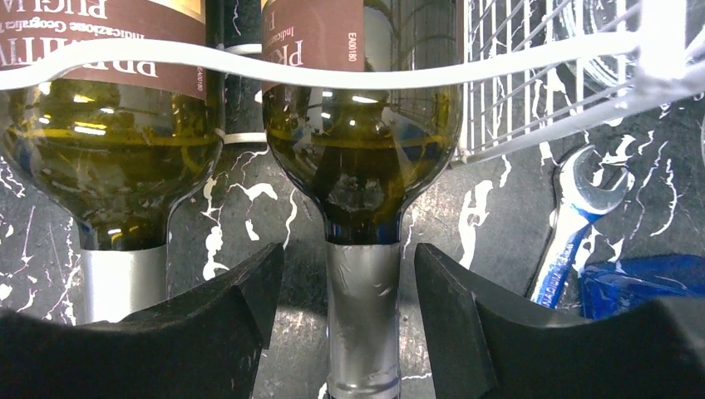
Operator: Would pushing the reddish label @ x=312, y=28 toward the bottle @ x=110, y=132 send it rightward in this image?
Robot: no
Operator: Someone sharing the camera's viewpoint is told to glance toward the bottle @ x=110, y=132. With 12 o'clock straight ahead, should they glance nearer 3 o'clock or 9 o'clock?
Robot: 9 o'clock
